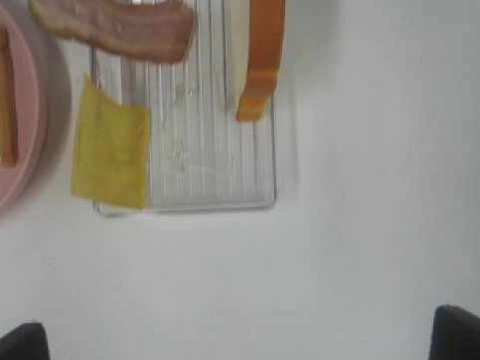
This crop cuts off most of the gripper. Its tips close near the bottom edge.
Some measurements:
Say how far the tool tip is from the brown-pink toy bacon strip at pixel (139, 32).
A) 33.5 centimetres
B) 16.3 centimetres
A

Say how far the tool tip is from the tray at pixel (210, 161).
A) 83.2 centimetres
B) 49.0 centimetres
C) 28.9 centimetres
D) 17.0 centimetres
C

